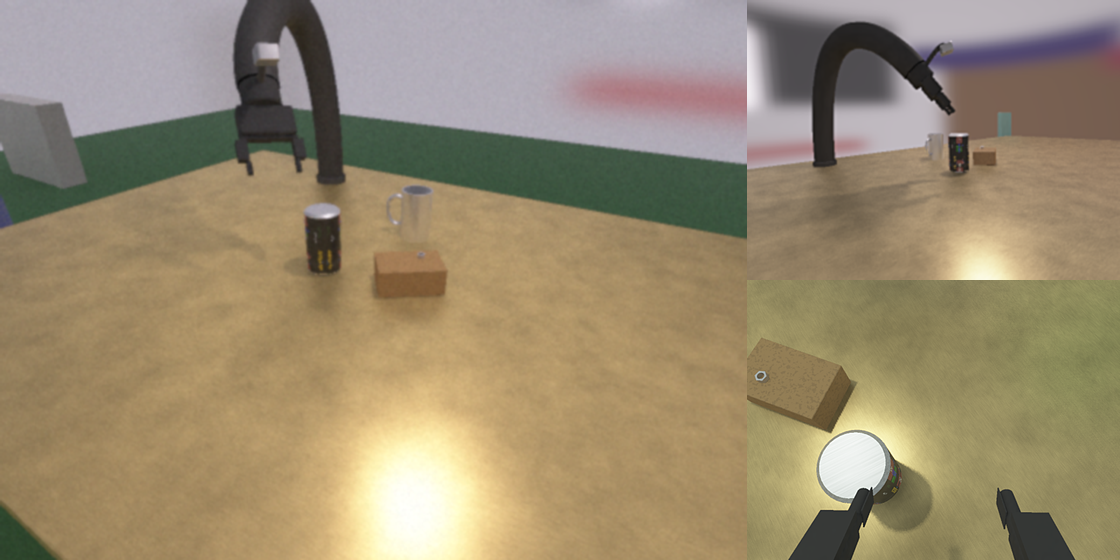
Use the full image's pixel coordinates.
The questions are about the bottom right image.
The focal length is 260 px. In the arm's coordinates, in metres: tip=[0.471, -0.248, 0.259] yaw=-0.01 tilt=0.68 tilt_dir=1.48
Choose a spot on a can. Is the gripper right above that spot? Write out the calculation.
Can: at (858, 467)
Spot straight below the gripper: (929, 500)
Offset right in the picture ~ -0.065 m
Offset up in the picture ~ 0.025 m
Picture right, in the arm's axes = (cos(yaw), sin(yaw)) = (cos(-0.01), sin(-0.01)) = (1.000, -0.010)
Picture up, in the arm's axes = (-sin(yaw), cos(yaw)) = (0.010, 1.000)
Move = offset right * picture right + offset up * picture up = -0.065 * (1.000, -0.010) + 0.025 * (0.010, 1.000) = (-0.065, 0.026) m
Goal = tip + move = (0.471, -0.248) + (-0.065, 0.026) = (0.406, -0.222) m
Distance to move = sqrt((-0.065)**2 + 0.026**2) = 0.070 m
Lined up (within 0.02 m)? 0.070 >= 0.02, so no
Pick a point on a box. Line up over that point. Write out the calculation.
Box: at (796, 383)
Spot straight below the gripper: (929, 500)
Offset right in the picture ~ -0.172 m
Offset up in the picture ~ 0.140 m
Picture right, in the arm's axes = (cos(yaw), sin(yaw)) = (cos(-0.01), sin(-0.01)) = (1.000, -0.010)
Picture up, in the arm's axes = (-sin(yaw), cos(yaw)) = (0.010, 1.000)
Move = offset right * picture right + offset up * picture up = -0.172 * (1.000, -0.010) + 0.140 * (0.010, 1.000) = (-0.171, 0.142) m
Goal = tip + move = (0.471, -0.248) + (-0.171, 0.142) = (0.300, -0.106) m
Distance to move = sqrt((-0.171)**2 + 0.142**2) = 0.222 m
Lined up to begin with (within 0.02 m)? 0.222 >= 0.02, so no
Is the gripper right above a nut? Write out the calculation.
Nut: at (760, 374)
Spot straight below the gripper: (929, 500)
Offset right in the picture ~ -0.218 m
Offset up in the picture ~ 0.150 m
Picture right, in the arm's axes = (cos(yaw), sin(yaw)) = (cos(-0.01), sin(-0.01)) = (1.000, -0.010)
Picture up, in the arm's axes = (-sin(yaw), cos(yaw)) = (0.010, 1.000)
Move = offset right * picture right + offset up * picture up = -0.218 * (1.000, -0.010) + 0.150 * (0.010, 1.000) = (-0.216, 0.152) m
Goal = tip + move = (0.471, -0.248) + (-0.216, 0.152) = (0.255, -0.096) m
Distance to move = sqrt((-0.216)**2 + 0.152**2) = 0.264 m
Lined up (within 0.02 m)? 0.264 >= 0.02, so no
